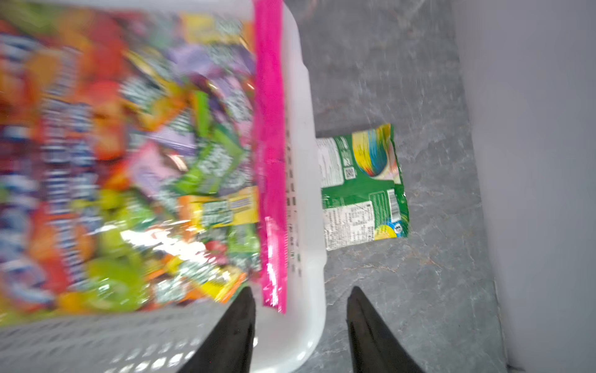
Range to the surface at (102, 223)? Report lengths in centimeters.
14.4 cm

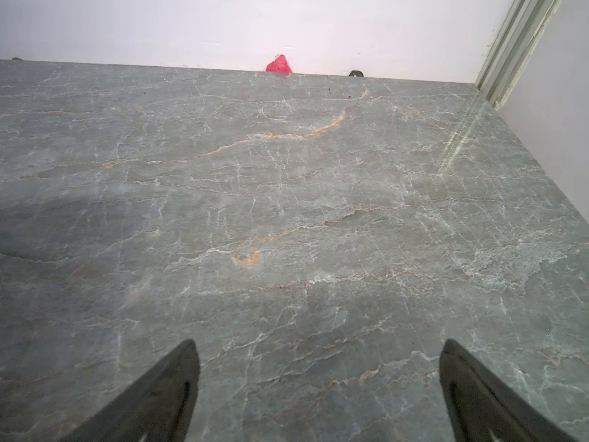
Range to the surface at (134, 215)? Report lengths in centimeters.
22.1 cm

